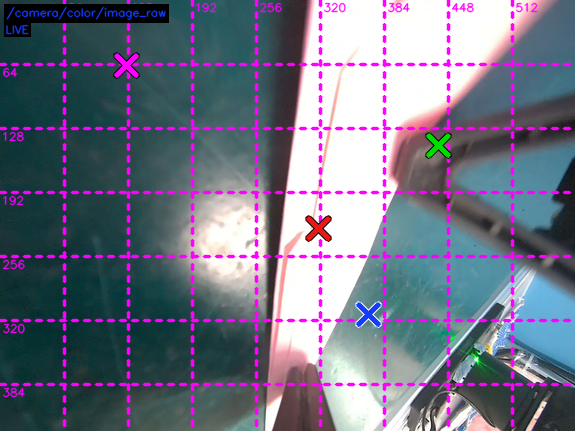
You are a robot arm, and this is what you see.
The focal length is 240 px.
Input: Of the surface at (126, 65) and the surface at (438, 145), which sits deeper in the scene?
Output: surface at (438, 145)
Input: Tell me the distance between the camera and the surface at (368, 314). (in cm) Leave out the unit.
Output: 11.4
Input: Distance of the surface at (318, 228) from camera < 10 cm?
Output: Yep.
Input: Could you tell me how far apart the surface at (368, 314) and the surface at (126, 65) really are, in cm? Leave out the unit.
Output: 11.9
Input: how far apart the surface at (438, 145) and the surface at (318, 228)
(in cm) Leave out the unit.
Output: 4.1
